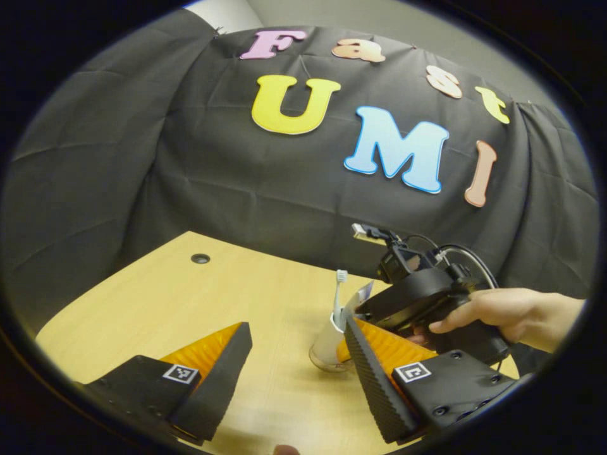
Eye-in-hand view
[request] How far is the spot at (421, 125) located from the spot at (238, 147)? In centimetres, please. Digits only.
[reply] 76.0
[request] How far is the spot at (165, 265) located from the spot at (404, 138)? In centimetres, please. Digits only.
[reply] 95.3
[request] How far is the spot at (465, 186) located from the spot at (240, 189)? In centimetres, please. Digits only.
[reply] 93.8
[request] How far into the scene is the spot at (404, 138), counting from the camera? In centimetres, please. Digits only.
[reply] 66.2
